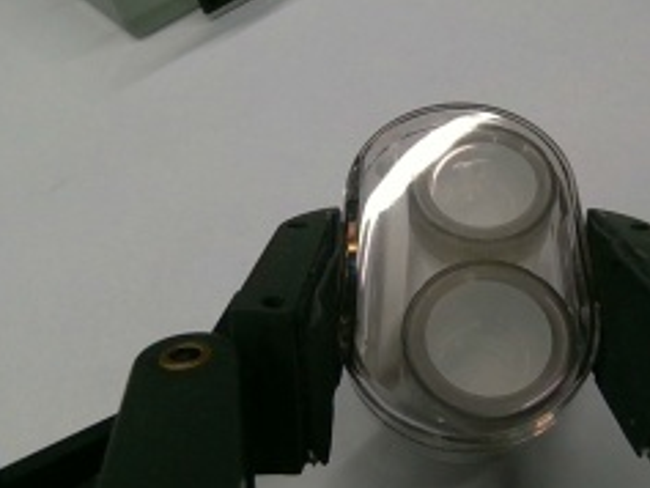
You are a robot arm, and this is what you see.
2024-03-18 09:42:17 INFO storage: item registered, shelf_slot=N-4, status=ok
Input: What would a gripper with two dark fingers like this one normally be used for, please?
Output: It is normally used for grasping and holding objects.
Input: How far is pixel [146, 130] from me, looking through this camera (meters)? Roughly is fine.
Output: 0.19 metres.
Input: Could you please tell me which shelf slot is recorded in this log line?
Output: N-4
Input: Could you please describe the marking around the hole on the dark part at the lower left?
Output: A brass-coloured ring
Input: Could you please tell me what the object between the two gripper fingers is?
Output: A clear, rounded plastic case
